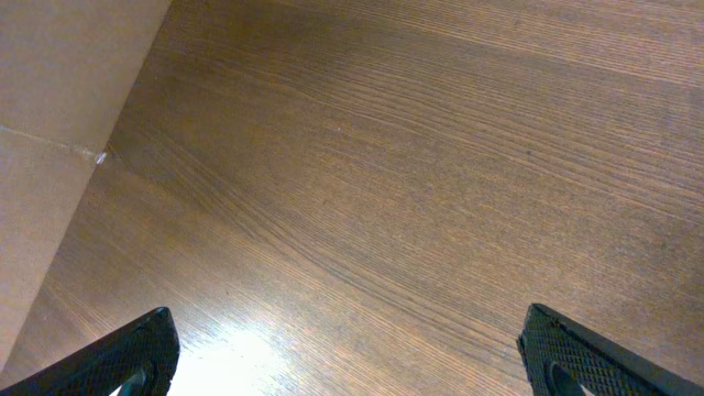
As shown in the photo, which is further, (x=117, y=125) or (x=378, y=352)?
(x=117, y=125)

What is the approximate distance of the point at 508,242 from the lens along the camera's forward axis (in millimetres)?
312

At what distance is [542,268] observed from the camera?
299 millimetres

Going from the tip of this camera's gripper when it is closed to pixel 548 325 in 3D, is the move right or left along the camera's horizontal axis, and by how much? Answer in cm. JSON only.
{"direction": "right", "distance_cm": 4.7}

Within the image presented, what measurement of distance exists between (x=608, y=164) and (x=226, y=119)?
41.4cm

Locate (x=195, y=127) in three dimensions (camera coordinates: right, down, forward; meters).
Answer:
(-0.208, -0.095, 0.469)

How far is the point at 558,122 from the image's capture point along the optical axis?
31.6 centimetres

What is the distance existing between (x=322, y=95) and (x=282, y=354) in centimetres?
28.5

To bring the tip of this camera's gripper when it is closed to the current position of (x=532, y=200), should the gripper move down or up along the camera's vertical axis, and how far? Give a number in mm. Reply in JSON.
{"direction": "up", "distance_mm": 32}

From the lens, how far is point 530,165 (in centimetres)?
31.8

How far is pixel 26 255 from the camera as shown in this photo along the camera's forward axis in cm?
49.4

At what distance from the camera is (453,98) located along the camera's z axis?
1.163ft

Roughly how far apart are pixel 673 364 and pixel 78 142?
0.695 metres

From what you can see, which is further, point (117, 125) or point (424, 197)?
point (117, 125)

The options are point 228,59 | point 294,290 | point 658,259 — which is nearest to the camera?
point 658,259

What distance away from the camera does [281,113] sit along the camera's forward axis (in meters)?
0.424

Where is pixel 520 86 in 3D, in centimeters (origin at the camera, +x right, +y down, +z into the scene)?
(15.7, -10.6, 33.3)

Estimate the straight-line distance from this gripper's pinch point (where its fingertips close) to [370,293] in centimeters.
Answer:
25.8

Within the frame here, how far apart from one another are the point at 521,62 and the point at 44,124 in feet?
1.886

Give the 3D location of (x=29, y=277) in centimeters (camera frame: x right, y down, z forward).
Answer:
(-46.5, 11.3, 50.7)

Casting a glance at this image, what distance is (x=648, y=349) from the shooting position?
0.867 feet

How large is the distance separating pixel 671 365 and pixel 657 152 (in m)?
0.162

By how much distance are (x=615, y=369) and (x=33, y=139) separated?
61.1cm

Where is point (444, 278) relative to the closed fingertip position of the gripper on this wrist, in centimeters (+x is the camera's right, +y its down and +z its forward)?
(8.4, 3.9, 23.0)

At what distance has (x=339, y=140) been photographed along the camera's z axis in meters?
0.390

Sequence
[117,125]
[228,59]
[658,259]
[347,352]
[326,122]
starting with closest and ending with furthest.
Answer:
1. [658,259]
2. [347,352]
3. [326,122]
4. [228,59]
5. [117,125]

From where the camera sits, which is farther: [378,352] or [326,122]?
[326,122]
